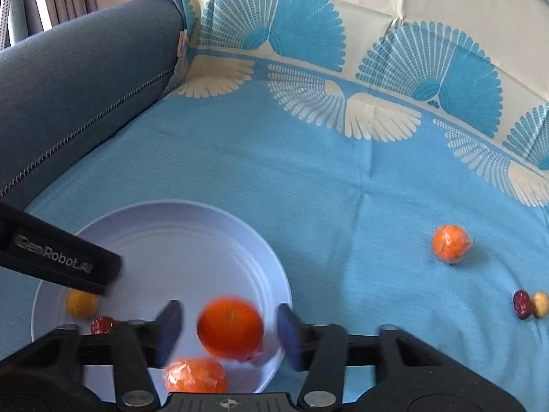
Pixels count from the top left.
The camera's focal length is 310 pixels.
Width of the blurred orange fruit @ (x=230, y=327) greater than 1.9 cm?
yes

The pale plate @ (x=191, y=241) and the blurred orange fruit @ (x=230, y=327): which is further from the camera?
I'd go with the pale plate.

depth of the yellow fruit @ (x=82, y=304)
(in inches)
Around 8.2 in.

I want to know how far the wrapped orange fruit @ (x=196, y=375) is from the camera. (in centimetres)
16.9 cm, roughly.

